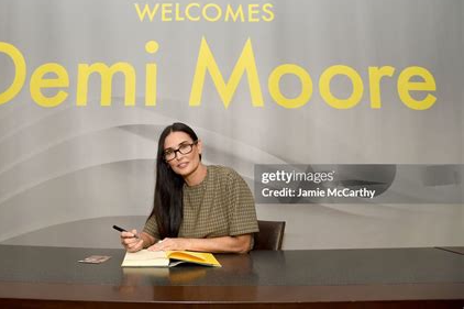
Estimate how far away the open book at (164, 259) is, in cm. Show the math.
Edge pixels: (123, 258), (215, 257)
True size ≈ 30.3 cm
Size in the image = √((215 − 123)² + (258 − 257)²) = 92 px
Focal length ≈ 490 px
Distance from the camera = focal length × true size / size in the image = 490 × 30.3 / 92 = 161.4 cm
